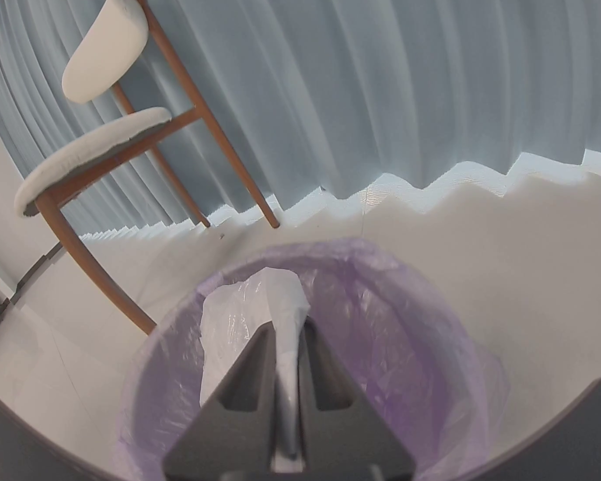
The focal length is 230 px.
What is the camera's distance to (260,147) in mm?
547

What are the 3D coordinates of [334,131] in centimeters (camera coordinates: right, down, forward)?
(8.0, -24.5, 47.4)

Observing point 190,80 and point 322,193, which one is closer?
point 190,80

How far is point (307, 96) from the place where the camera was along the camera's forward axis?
0.41 meters

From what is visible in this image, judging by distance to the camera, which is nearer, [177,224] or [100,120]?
[100,120]

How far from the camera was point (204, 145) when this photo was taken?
0.62m

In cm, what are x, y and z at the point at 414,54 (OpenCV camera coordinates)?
(21.7, -33.2, 30.7)

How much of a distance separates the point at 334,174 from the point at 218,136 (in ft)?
1.00

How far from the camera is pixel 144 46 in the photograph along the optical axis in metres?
0.35

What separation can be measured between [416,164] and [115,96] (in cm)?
90.3

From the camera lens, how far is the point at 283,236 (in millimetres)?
639

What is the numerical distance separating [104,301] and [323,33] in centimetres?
115.9

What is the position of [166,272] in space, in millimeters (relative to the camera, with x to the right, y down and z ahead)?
(-462, 124, 719)

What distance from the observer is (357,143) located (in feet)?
1.68

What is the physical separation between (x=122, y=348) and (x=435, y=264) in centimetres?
80.7

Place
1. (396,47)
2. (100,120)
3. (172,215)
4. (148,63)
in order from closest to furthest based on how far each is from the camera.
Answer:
(396,47) < (148,63) < (100,120) < (172,215)

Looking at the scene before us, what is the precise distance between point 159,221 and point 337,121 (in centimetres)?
95.6

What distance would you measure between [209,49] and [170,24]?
13.7 cm

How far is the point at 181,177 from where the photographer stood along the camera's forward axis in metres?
0.73

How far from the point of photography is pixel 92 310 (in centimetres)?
71.8

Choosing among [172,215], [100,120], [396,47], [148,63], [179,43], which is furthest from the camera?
[172,215]

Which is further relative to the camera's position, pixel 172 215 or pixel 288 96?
pixel 172 215

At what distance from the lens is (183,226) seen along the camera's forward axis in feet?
3.11
